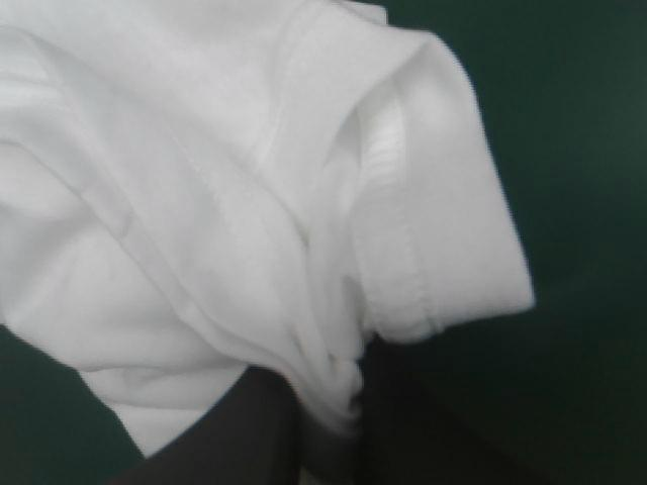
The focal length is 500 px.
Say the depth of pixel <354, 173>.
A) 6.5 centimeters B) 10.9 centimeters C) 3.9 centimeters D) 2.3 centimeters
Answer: B
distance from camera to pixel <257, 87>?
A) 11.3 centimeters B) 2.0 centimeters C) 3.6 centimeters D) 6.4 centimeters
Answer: A
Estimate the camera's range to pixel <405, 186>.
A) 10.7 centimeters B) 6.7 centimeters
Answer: A
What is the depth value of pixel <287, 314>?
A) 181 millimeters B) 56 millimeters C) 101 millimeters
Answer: C
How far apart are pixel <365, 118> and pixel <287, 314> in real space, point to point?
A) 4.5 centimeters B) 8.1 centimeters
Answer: A
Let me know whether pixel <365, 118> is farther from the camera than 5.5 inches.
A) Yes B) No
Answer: B
